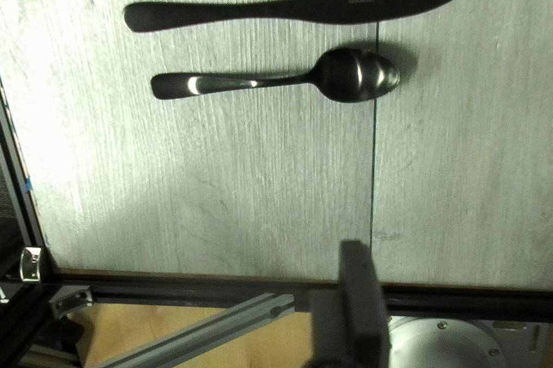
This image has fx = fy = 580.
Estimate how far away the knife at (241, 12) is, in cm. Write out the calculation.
True size ≈ 23.7 cm
Edges: (125, 19), (447, 2)
Size in pixels = √((447 - 125)² + (19 - 2)²) = 322 px
Depth = focal length · true size / size in pixels = 580 · 23.7 / 322 = 42.7 cm
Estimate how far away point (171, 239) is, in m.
0.540
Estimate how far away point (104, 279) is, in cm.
56.5
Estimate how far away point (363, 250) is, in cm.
14.1
